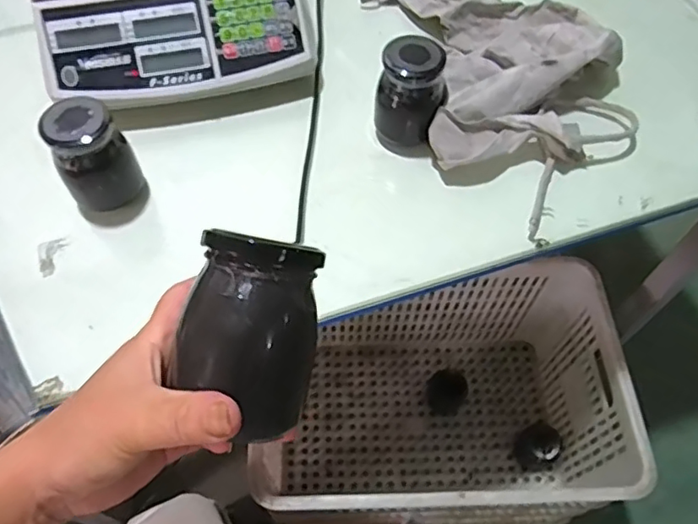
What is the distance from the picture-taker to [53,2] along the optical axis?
1.858 feet

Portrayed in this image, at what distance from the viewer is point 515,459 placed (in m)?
1.02

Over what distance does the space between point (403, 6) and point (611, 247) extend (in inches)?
26.59

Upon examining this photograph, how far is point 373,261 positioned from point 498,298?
0.53 meters

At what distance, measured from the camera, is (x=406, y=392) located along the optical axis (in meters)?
1.09

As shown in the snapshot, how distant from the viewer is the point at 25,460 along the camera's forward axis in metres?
0.25

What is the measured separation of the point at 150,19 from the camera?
0.58 metres

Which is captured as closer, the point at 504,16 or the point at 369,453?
the point at 504,16

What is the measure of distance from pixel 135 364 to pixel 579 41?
0.56 m

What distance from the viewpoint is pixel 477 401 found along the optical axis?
108.1 centimetres

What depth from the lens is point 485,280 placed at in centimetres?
95.3

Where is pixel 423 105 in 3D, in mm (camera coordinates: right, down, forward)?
(72, -152, 562)

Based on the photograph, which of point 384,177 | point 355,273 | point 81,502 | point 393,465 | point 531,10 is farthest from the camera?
point 393,465

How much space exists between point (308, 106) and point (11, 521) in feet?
1.58

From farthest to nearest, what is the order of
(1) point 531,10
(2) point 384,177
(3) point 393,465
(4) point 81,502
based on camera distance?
(3) point 393,465 → (1) point 531,10 → (2) point 384,177 → (4) point 81,502

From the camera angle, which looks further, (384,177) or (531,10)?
(531,10)

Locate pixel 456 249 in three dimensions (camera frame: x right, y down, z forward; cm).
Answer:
(9.9, -1.1, 53.6)

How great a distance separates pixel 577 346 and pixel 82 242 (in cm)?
79.3

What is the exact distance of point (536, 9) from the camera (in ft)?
2.25

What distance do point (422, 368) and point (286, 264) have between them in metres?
0.89

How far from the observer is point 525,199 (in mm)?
566

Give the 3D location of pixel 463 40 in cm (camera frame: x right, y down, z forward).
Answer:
(13.5, -26.2, 68.6)

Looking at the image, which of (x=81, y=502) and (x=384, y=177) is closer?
(x=81, y=502)
